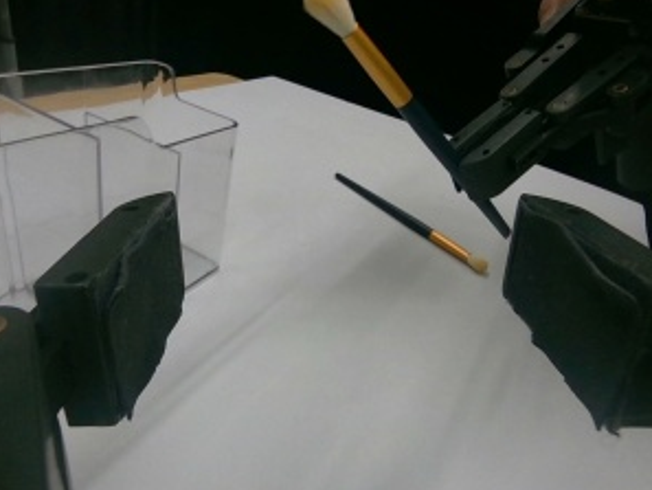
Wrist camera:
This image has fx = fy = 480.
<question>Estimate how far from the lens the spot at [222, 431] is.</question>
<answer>I'd say 18.5 centimetres.</answer>
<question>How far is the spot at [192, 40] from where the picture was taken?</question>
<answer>The camera is 141.4 centimetres from the spot at [192, 40].</answer>
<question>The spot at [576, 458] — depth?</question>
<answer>21.0 centimetres or so.</answer>
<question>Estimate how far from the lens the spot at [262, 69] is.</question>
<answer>It's roughly 131.6 centimetres from the lens.</answer>
